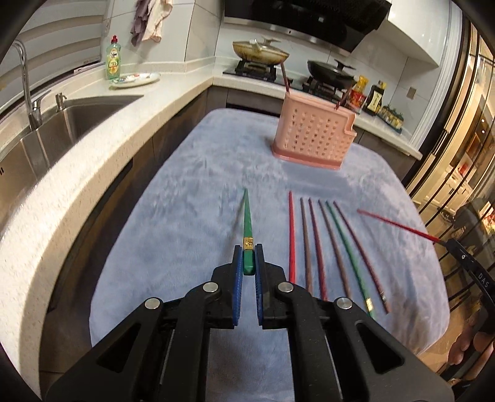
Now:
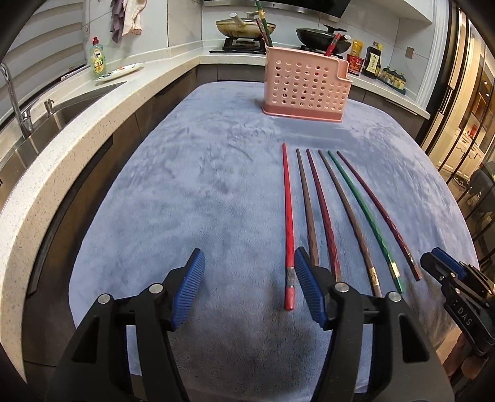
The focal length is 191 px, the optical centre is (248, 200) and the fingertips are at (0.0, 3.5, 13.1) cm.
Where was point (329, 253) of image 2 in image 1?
[321, 291]
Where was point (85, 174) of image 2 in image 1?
[106, 196]
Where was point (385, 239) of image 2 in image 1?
[364, 280]
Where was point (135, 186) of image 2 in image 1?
[160, 218]
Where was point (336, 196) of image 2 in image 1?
[329, 243]
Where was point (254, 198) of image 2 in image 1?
[266, 242]
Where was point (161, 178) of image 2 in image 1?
[184, 213]
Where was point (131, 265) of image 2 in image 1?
[161, 292]
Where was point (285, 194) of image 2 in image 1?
[290, 240]
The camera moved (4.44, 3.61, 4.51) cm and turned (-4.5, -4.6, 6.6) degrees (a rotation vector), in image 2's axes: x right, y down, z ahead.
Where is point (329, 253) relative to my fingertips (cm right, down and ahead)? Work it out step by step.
In image 1: (321, 291)
Lens distortion: too large to triangulate
Depth: about 17.4 cm
Right of the camera: about 8.2 cm
Down from the camera: about 5.3 cm
Offset = (right, down, depth) - fingertips = (8.2, 5.3, 17.4) - (0.0, 3.5, 13.1) = (8.2, 1.8, 4.3) cm
Between the fingers? no
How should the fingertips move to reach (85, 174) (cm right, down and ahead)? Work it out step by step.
In image 1: (106, 196)
Lens distortion: too large to triangulate
Depth: about 20.3 cm
Right of the camera: about -24.1 cm
Down from the camera: about -3.9 cm
Offset = (right, down, depth) - fingertips = (-24.1, -3.9, 20.3) - (0.0, 3.5, 13.1) = (-24.1, -7.4, 7.2) cm
Between the fingers? no
